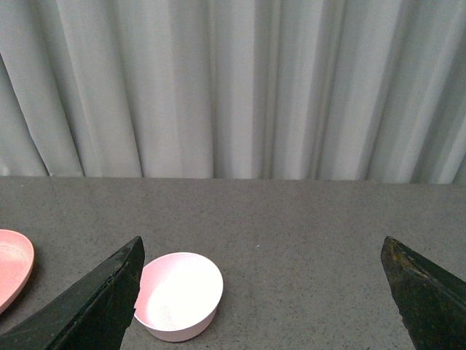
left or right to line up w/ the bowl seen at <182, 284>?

That's left.

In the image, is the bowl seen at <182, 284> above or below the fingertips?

In the image, the bowl seen at <182, 284> is below the fingertips.

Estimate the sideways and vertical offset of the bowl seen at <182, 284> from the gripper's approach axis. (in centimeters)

Move 8.6 cm left and 28.7 cm down.

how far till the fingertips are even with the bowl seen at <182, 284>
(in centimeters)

22.2 cm forward.

